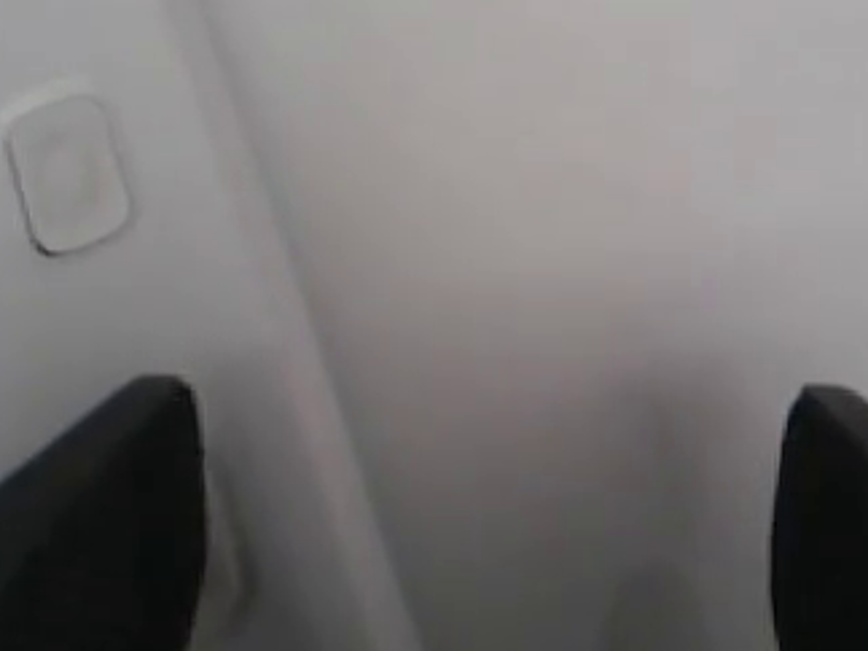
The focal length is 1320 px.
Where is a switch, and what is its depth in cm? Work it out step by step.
Position in the image: (60, 146)
Edges: (16, 189), (118, 161)
Size in the image = sqrt((118 - 16)^2 + (189 - 161)^2) = 106 px
Actual size: about 1.1 cm
Depth = focal length * actual size / size in the image = 1320 * 1.1 / 106 = 13.7 cm
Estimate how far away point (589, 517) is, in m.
0.149
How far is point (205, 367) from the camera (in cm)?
12.9
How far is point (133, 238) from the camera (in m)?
0.136
